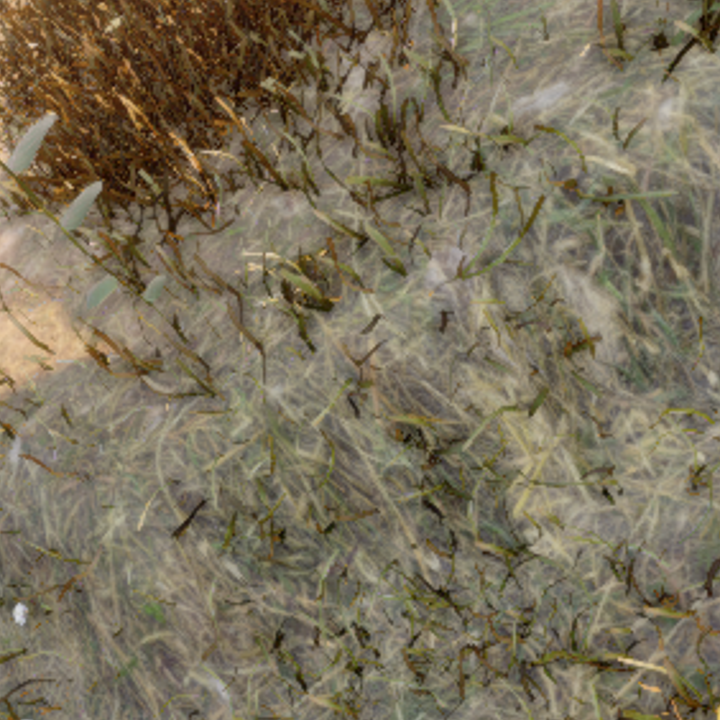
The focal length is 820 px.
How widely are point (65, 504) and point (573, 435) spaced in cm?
245

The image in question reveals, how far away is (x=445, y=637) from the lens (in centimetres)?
371

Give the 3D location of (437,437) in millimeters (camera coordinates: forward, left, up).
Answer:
(3593, -324, -358)

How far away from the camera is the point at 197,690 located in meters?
3.90

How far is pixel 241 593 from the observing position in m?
3.80

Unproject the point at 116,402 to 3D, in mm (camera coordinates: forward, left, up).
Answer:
(4154, 1271, -229)

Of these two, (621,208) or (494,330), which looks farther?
(494,330)

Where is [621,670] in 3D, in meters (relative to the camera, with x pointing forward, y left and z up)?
(3.19, -1.02, -1.23)

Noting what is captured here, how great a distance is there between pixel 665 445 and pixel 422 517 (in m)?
1.09

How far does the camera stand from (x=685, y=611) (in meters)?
3.30

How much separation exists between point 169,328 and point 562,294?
1.98 metres

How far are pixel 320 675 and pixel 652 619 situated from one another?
5.03 ft

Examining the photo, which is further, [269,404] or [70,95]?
[70,95]

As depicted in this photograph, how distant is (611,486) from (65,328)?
10.5ft

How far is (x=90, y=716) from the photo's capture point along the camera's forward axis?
4.28 m

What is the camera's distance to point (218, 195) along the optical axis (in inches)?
193

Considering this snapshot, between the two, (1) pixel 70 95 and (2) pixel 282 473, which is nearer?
(2) pixel 282 473

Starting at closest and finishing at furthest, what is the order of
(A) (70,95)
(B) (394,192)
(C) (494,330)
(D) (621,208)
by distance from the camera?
(D) (621,208) < (C) (494,330) < (B) (394,192) < (A) (70,95)

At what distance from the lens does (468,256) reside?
3606 millimetres

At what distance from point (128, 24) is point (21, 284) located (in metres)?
2.58

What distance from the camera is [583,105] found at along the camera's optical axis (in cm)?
373

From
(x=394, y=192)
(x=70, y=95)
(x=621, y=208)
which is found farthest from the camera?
(x=70, y=95)

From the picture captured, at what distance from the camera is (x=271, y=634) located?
3.86 meters
